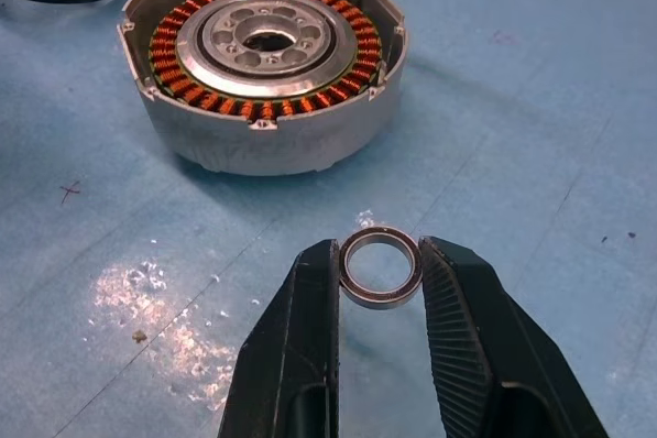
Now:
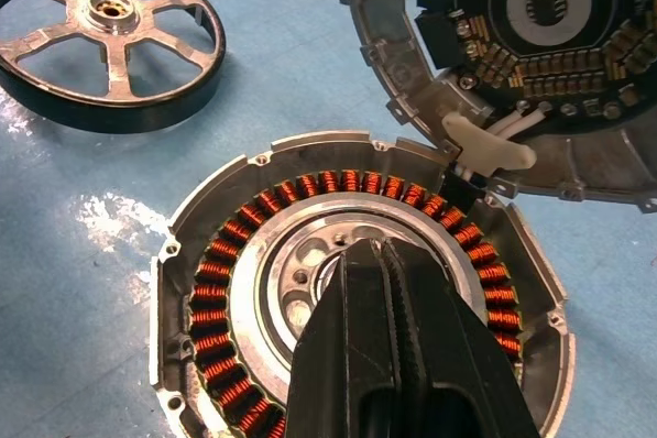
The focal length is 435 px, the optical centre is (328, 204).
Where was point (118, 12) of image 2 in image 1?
out of view
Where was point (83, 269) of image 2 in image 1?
[60, 93]
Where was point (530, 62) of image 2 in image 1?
out of view
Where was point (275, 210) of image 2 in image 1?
[199, 7]
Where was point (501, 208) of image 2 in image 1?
out of view
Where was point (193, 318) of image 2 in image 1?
[153, 71]
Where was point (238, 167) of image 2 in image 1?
out of view
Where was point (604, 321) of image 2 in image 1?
[458, 75]
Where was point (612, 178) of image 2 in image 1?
out of view
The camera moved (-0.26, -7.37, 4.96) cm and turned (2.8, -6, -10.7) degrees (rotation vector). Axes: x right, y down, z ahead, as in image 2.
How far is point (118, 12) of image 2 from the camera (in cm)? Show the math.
Match in image 1: out of view, so can't triangulate
Depth ~ 16.6 cm
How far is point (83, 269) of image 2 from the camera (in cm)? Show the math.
Match in image 1: (60, 93)
Lens distortion: small
Without the rotation = (60, 93) rotated by (-2.8, 6, 10.7) degrees = (143, 80)
Disparity in y = 80 - 269 = -189 px
Pixels from centre = 80 - 204 = -124 px
Depth = (focal length * move down - pixels from centre * move ahead) / disparity = (435 * (-7.37) - (-124) * 4.96) / (-189) = (-3205.95 - (-615.04)) / (-189) = -2590.91 / (-189) = 13.7 cm
